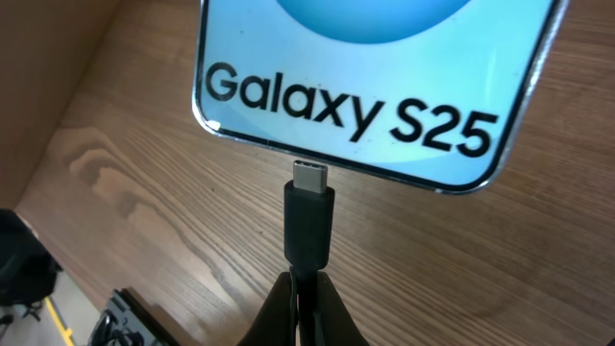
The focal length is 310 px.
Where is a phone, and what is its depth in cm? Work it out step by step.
Pixel: (377, 86)
Edges: (193, 97), (529, 97)
Apparent size = 529 - 193 = 336 px
Physical size: about 7.1 cm
Distance from the camera = focal length * physical size / apparent size = 310 * 7.1 / 336 = 6.6 cm
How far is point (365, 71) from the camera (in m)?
0.065
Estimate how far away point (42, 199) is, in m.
0.620
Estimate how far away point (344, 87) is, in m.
0.067
